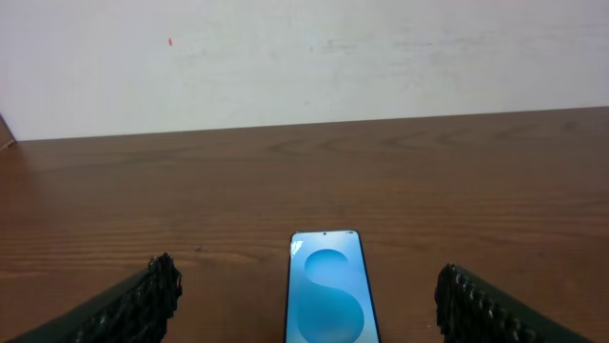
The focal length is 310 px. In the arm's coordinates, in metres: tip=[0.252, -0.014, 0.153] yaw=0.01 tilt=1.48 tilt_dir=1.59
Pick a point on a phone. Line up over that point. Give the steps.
Phone: pixel (327, 292)
Spot straight below the gripper: below the picture
Offset right in the picture: about 0.012 m
Offset up in the picture: about 0.115 m
Picture right, in the arm's axes = (cos(yaw), sin(yaw)) = (cos(0.01), sin(0.01)) = (1.000, 0.010)
Picture up, in the arm's axes = (-sin(yaw), cos(yaw)) = (-0.010, 1.000)
Move = offset right * picture right + offset up * picture up = 0.012 * (1.000, 0.010) + 0.115 * (-0.010, 1.000) = (0.011, 0.115) m
Target = tip + move = (0.252, -0.014) + (0.011, 0.115) = (0.263, 0.101) m
Length of the move = sqrt(0.011^2 + 0.115^2) = 0.116 m
Lined up to begin with (within 0.02 m)? 0.116 >= 0.02, so no
